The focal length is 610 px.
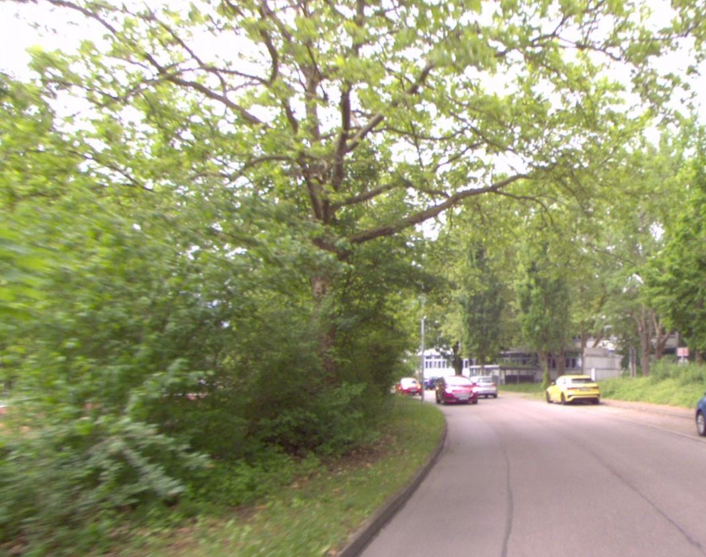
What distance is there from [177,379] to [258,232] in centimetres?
212

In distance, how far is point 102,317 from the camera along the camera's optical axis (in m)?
6.29

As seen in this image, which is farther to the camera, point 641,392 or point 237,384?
point 641,392

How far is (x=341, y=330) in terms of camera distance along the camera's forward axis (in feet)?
42.0

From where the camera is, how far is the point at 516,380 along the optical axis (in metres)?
61.9

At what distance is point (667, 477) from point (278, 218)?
686 centimetres

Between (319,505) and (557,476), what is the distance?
426 centimetres

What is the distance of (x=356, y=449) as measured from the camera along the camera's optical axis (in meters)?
11.9

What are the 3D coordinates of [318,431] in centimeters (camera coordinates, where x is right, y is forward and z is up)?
(-54, 1103, -263)

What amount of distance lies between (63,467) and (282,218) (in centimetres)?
294

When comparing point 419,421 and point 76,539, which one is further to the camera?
point 419,421

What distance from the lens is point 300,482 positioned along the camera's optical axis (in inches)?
354

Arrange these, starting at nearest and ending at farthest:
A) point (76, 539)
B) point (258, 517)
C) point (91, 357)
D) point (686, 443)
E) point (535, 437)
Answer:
point (76, 539) → point (258, 517) → point (91, 357) → point (686, 443) → point (535, 437)

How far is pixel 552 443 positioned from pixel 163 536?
9.97 metres

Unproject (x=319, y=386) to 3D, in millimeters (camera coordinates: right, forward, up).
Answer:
(-486, 10929, -1833)

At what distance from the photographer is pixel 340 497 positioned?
8.04 m

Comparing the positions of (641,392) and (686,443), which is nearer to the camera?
(686,443)

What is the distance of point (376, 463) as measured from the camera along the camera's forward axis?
438 inches

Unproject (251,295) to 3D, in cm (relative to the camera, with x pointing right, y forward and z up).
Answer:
(-104, 779, -24)

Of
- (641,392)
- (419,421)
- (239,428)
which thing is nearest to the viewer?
(239,428)

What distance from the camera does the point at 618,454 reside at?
11312 millimetres

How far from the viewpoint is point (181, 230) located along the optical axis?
625cm

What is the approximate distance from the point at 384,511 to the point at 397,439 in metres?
6.06
